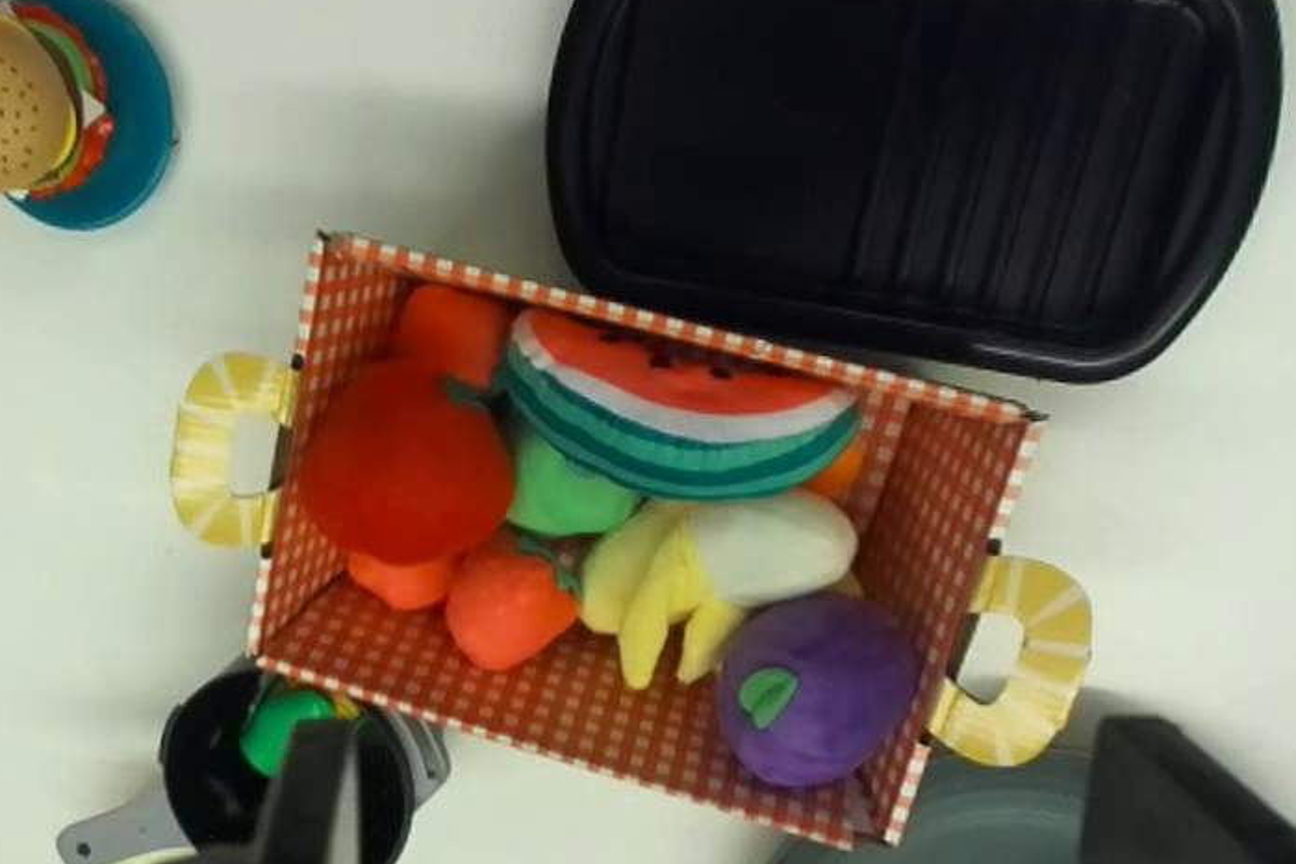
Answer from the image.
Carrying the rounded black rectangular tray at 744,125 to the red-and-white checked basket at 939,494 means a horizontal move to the right in the frame.
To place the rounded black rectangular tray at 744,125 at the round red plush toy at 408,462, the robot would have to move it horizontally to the left in the image.
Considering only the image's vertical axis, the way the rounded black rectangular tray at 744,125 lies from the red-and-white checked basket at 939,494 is up.
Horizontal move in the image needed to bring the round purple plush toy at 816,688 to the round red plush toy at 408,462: left.
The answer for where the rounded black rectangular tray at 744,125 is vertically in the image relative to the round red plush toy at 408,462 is up.
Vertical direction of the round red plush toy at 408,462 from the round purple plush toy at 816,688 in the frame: up
